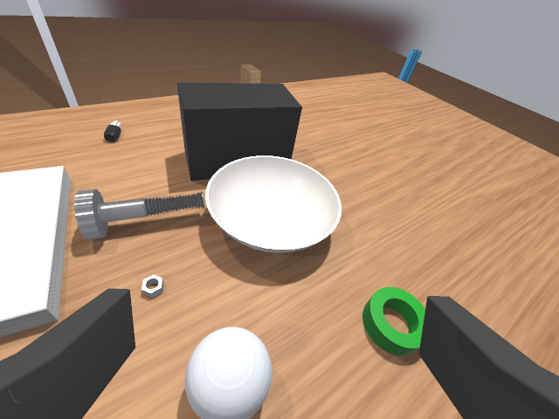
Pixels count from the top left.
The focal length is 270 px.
Measure how far the bowl at pixel 272,203 and the spot at pixel 411,373 are from each other.
8.6 inches.
Depth of the ball at pixel 228,374 from the viewer?
6.2 inches.
From the camera's point of view, is the bolt at pixel 112,211 or the box at pixel 235,123 farther away?
The box.
i need the depth for the spot at pixel 343,386
8.3 inches.
Is the spot at pixel 347,114 located more distant from the camera compared to the bowl at pixel 272,203? Write 1 for yes and 0 for no.
1
How far is the spot at pixel 234,381 from where the picture was taken?
6.2 inches.
